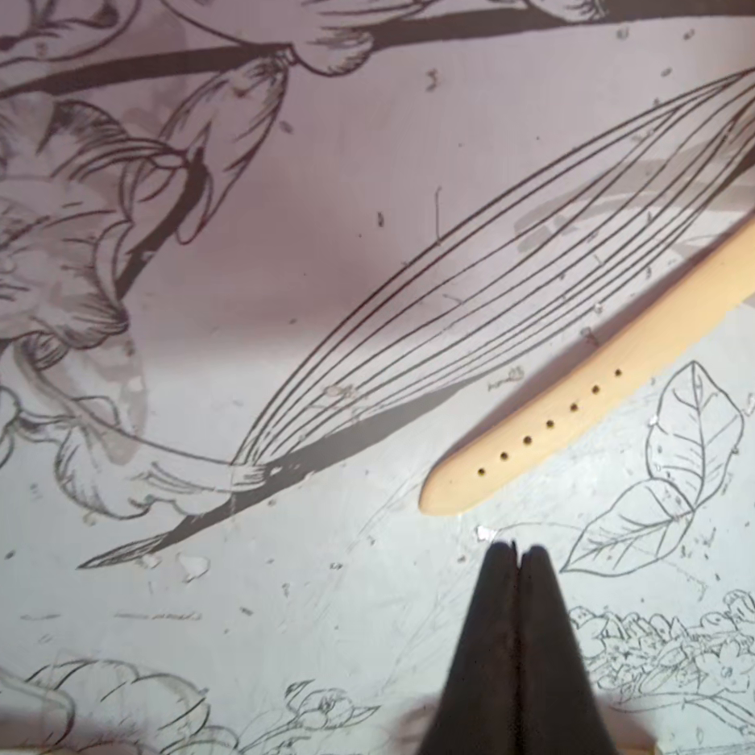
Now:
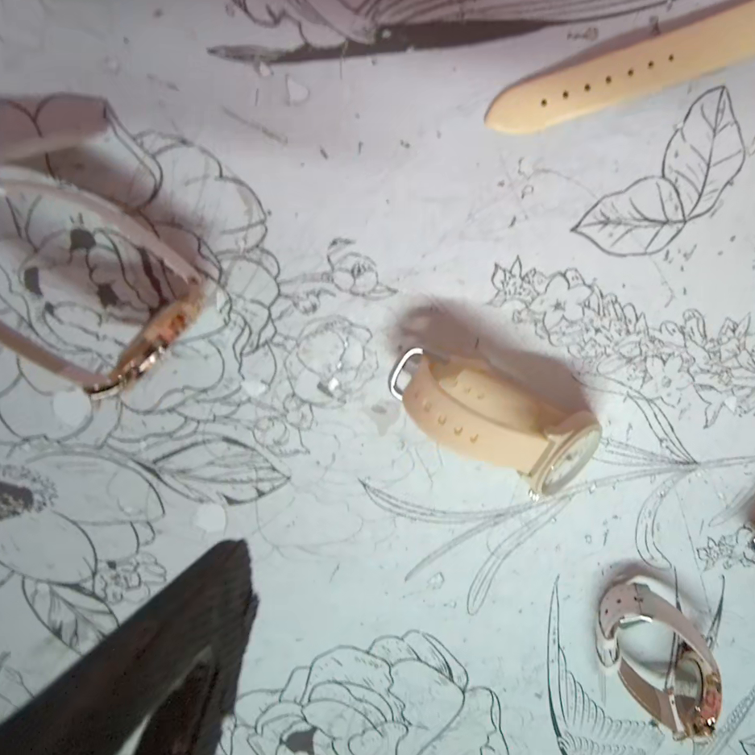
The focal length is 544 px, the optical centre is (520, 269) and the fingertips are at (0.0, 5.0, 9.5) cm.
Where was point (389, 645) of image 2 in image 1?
out of view
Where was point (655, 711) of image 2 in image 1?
out of view
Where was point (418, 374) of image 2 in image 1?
out of view
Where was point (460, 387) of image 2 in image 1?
out of view
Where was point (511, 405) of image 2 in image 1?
out of view
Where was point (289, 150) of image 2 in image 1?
[206, 623]
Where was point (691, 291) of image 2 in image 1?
[725, 574]
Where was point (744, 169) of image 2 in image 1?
[747, 432]
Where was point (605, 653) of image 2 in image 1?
out of view
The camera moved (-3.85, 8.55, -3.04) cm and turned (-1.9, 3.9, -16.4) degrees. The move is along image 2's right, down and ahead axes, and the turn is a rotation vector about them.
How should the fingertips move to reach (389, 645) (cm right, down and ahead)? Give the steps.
In image 1: out of view, so can't triangulate
Estimated depth ≈ 22.6 cm
Right of the camera ≈ -5.4 cm
Down from the camera ≈ 14.7 cm
Offset = (right, down, depth) − fingertips = (-5.4, 14.7, 22.6) − (0.0, 5.0, 9.5) = (-5.4, 9.7, 13.1) cm
Between the fingers? no
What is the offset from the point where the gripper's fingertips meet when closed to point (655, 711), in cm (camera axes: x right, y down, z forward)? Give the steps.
In image 1: out of view, so can't triangulate
Estimated depth ≈ 24.1 cm
Right of the camera ≈ 6.1 cm
Down from the camera ≈ 18.4 cm
Offset = (right, down, depth) − fingertips = (6.1, 18.4, 24.1) − (0.0, 5.0, 9.5) = (6.1, 13.4, 14.6) cm
Between the fingers? no
